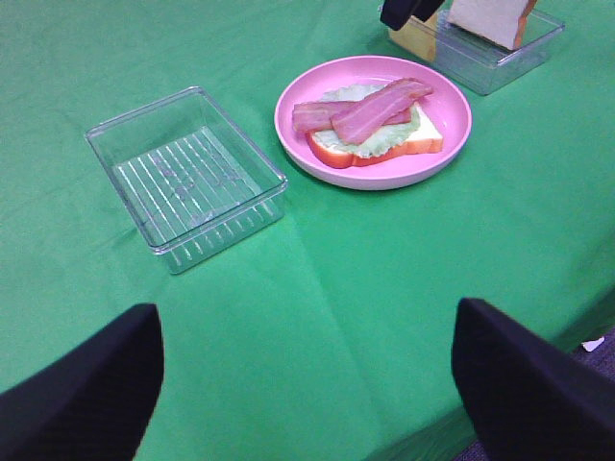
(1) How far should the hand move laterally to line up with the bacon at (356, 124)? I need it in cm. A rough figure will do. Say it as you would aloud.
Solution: Right by six centimetres.
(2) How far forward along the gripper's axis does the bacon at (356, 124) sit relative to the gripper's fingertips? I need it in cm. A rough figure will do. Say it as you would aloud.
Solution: Thirty-nine centimetres.
